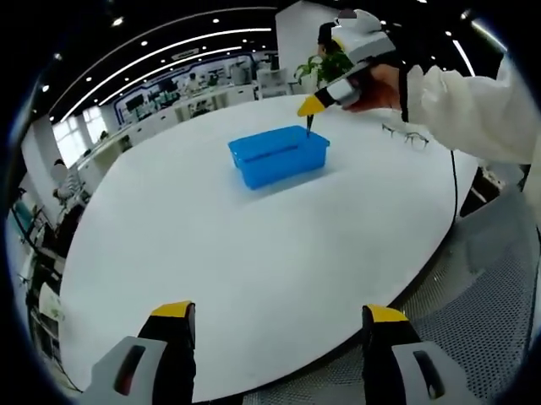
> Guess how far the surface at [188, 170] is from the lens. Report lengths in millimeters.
about 372 mm
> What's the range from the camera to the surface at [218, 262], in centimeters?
about 20.8 cm
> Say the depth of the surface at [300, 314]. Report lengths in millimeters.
about 162 mm
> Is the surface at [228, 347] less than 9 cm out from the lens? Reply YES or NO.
NO
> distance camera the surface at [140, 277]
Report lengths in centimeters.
about 19.1 cm
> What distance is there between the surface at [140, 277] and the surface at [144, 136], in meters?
about 2.649 m
